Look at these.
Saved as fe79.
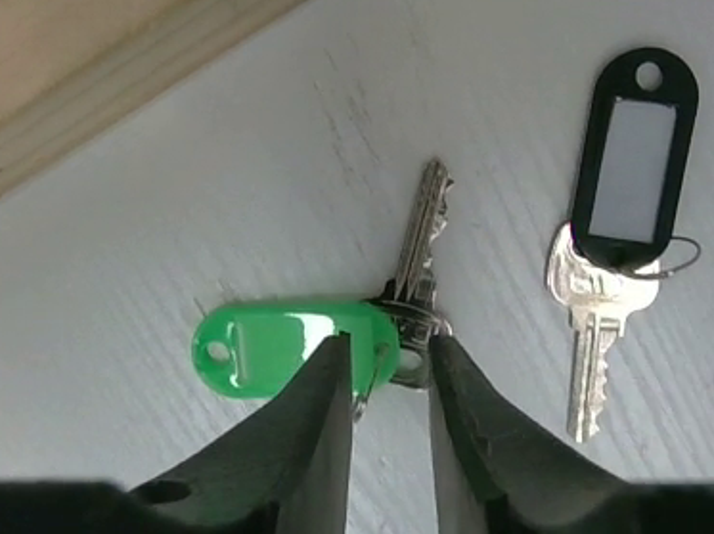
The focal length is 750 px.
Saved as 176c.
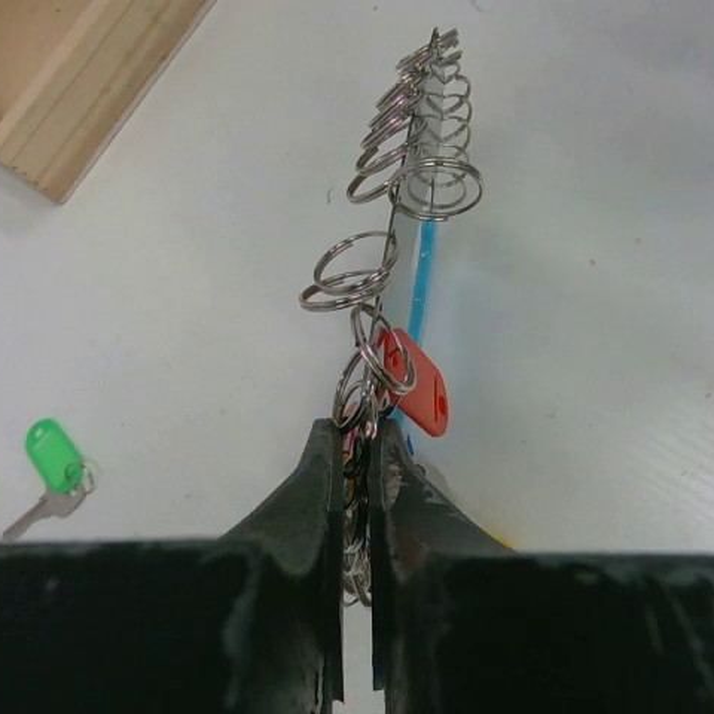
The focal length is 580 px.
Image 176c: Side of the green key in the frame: left.
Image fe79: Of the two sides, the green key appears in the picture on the left.
